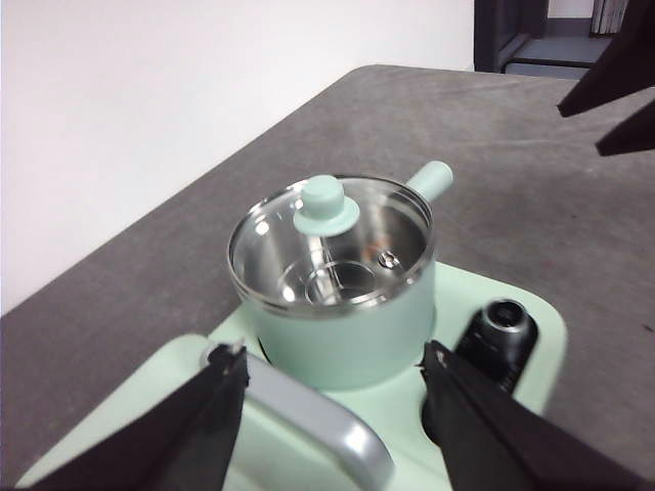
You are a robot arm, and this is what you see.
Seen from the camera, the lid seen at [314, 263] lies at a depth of 39.4 centimeters.
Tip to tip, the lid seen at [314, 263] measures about 15.0 centimeters.
